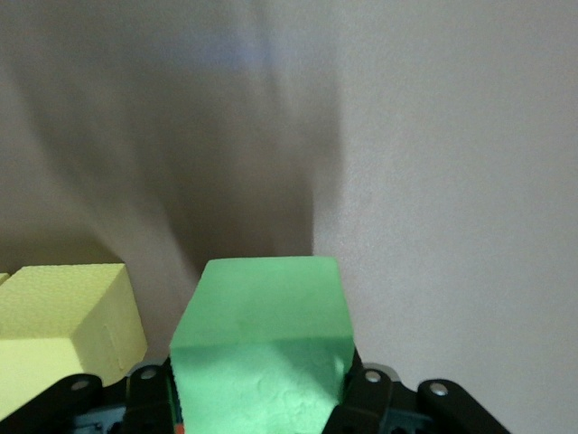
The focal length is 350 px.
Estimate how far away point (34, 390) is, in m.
0.156
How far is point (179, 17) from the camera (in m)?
0.148
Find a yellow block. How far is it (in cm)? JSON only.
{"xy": [70, 320], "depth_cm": 15.5}
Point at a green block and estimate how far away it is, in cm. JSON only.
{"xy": [262, 345], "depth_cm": 11.0}
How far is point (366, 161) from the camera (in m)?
0.177
